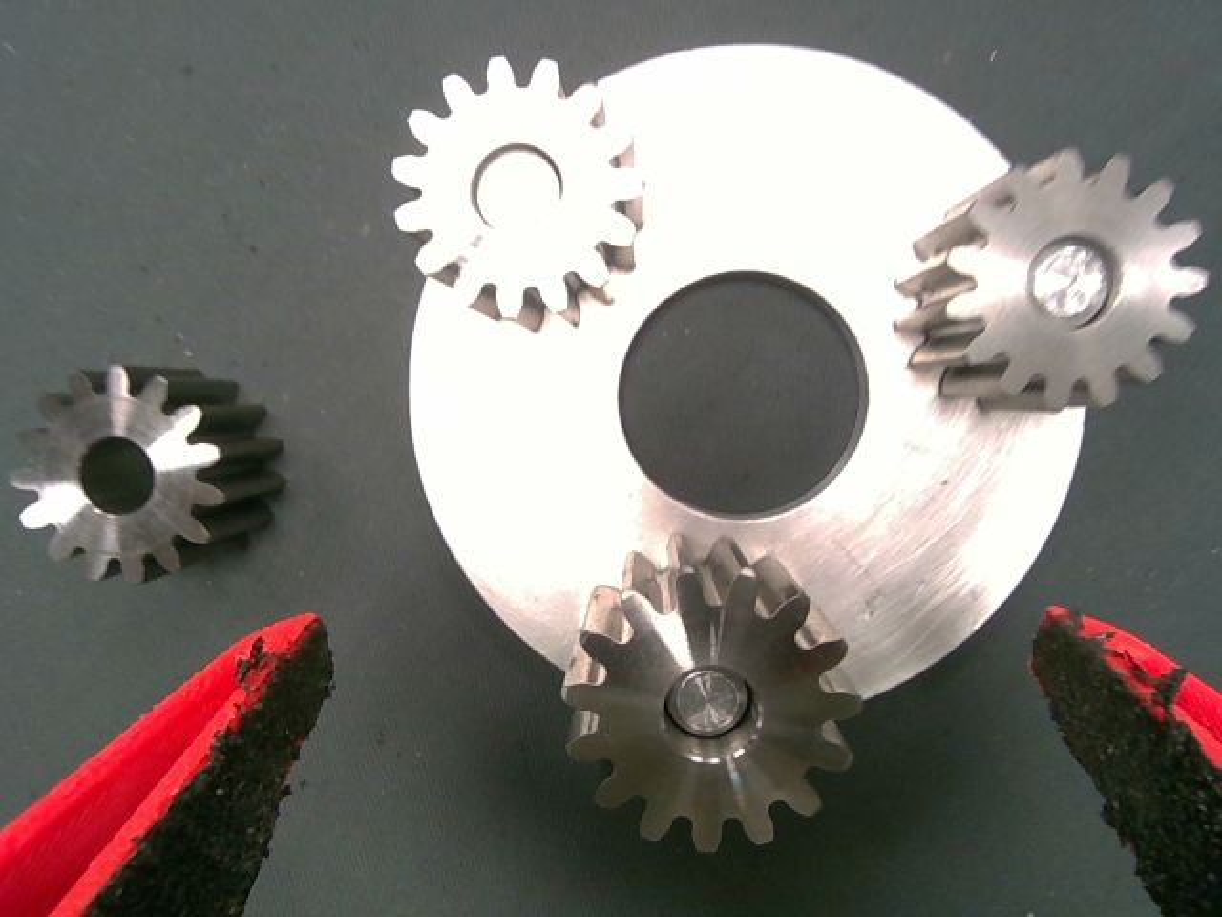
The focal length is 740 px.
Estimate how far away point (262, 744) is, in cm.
7.9
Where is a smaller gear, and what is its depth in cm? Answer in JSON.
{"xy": [146, 478], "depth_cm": 14.4}
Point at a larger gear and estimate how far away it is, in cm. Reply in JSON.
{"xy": [701, 686], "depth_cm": 12.8}
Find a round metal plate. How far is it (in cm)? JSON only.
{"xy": [791, 163], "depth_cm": 14.4}
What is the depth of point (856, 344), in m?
0.15
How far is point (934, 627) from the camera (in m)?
0.15
